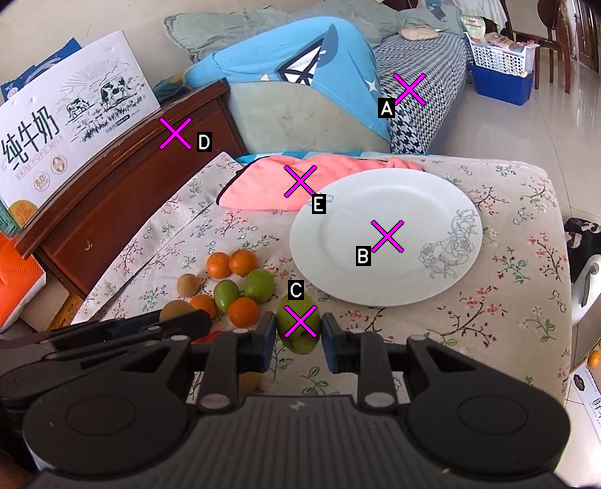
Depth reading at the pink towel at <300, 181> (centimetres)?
37.3
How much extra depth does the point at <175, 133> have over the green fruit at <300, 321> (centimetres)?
31.3
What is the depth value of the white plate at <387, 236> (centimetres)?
28.1
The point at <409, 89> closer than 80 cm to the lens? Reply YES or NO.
YES.
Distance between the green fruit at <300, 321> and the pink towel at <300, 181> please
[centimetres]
27.4
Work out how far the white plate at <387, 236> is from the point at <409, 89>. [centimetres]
48.0
